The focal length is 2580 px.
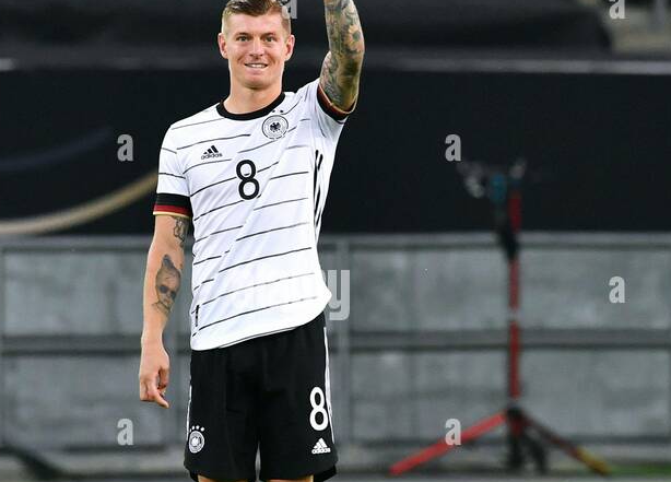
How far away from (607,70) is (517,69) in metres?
0.78

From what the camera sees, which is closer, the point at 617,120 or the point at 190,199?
the point at 190,199

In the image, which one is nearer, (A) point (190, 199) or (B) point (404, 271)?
(A) point (190, 199)

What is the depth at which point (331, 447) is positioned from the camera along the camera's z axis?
8.47 m

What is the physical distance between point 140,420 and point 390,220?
9.41 feet

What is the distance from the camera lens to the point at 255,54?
27.5 feet

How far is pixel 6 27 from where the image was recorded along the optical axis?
24.2 m

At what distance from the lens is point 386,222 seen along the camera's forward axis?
2222cm

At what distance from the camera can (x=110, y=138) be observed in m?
22.0

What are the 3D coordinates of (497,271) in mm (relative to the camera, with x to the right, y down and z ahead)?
(1353, 256, 21580)

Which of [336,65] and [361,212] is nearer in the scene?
[336,65]

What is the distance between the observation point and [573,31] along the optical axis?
24498 millimetres

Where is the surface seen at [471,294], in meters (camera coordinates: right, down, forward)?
(1.13, 0.45, 21.55)

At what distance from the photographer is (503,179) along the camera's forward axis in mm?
20545

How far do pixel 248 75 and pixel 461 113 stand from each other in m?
13.8

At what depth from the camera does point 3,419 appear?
21.1 m

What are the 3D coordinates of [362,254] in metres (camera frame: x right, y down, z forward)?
(0.22, 0.11, 21.44)

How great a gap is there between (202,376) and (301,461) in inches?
16.8

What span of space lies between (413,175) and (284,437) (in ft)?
45.5

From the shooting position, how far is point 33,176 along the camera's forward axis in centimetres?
2201

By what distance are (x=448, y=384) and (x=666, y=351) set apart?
6.22 feet
